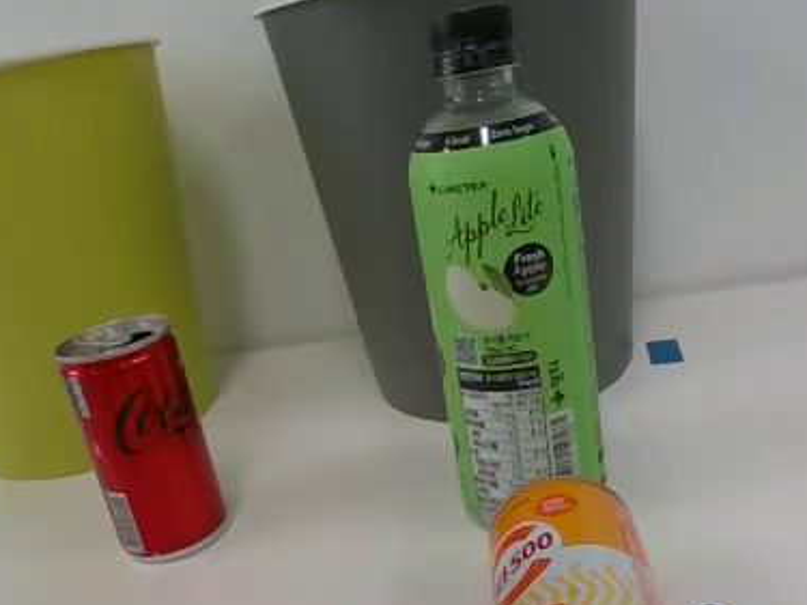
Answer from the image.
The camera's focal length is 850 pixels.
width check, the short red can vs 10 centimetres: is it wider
no
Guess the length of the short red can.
Somewhere around 11.1 centimetres.
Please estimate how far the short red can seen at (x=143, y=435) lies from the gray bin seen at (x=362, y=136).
Somewhere around 17.6 centimetres.
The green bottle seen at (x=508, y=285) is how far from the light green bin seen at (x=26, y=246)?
My estimate is 27.7 centimetres.
